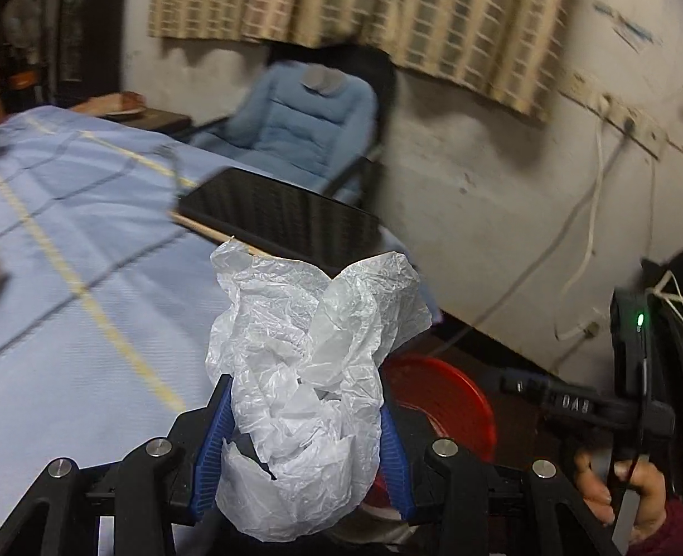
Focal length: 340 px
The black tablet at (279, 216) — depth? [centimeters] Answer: 25
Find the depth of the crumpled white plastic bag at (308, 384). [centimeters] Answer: 11
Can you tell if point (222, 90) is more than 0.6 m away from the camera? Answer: yes
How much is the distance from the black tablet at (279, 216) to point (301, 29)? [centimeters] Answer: 81
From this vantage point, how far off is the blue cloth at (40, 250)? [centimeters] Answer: 20
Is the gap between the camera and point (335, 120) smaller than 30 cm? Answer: no
